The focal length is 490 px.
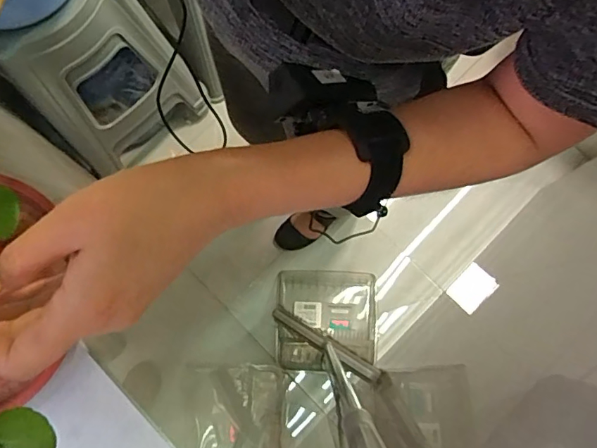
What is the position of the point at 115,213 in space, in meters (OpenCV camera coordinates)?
(-0.079, -0.004, 0.209)

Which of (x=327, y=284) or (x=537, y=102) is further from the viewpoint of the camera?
(x=327, y=284)

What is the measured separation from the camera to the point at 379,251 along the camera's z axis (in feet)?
4.26

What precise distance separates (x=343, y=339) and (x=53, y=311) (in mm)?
1084

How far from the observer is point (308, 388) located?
1.25 m

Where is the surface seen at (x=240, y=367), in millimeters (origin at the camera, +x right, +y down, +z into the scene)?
(-146, 360, 1221)

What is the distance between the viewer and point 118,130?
111.9 cm

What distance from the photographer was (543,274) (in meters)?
1.27

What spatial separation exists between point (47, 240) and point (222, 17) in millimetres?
276

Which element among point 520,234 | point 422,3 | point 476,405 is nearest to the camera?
point 422,3

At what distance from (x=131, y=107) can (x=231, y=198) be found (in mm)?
979

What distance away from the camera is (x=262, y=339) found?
1242 millimetres

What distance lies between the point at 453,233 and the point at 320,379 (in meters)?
0.51

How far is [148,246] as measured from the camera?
0.21m

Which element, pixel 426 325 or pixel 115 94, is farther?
pixel 426 325

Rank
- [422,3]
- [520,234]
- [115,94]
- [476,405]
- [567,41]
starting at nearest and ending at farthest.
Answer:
[567,41] → [422,3] → [115,94] → [476,405] → [520,234]

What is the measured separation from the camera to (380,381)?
1.00m

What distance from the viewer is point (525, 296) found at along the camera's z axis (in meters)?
1.28

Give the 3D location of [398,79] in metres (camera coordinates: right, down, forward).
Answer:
(0.086, -0.125, 0.421)

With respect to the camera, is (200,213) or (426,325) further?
(426,325)

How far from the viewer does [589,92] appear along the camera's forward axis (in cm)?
24.4

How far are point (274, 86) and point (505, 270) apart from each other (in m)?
1.26

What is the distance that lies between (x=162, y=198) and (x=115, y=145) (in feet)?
3.32
